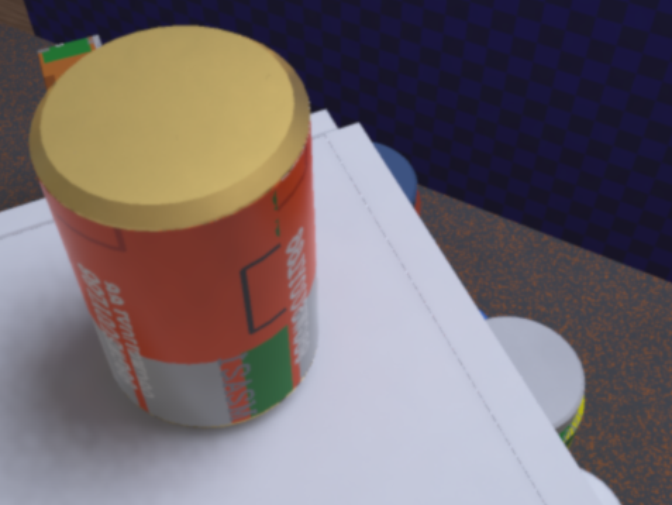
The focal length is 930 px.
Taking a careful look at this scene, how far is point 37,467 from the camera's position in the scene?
29.4cm

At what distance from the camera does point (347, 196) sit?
364mm

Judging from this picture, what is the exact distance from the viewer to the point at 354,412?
30.7 cm

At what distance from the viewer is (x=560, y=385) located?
494mm

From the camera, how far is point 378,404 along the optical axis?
309 millimetres

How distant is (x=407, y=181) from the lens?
58.9 cm

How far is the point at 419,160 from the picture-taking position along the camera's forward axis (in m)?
1.01
